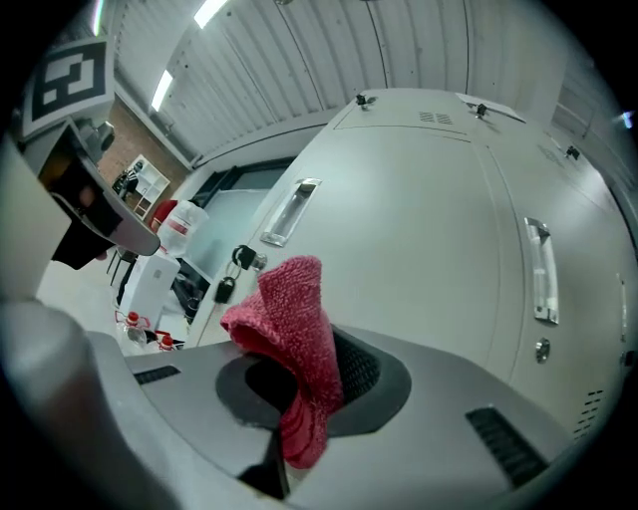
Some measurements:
The range from the camera to the point at 367,292 is four inches.
Seen from the camera, the point at 250,256 lies at a depth of six inches.
The depth of the point at 236,159 is ninety-one inches.
Along the camera's viewing axis, the point at 344,152 is eight inches out.
The camera's distance to the point at 402,256 is greater than its distance to the point at 326,387 by two inches.
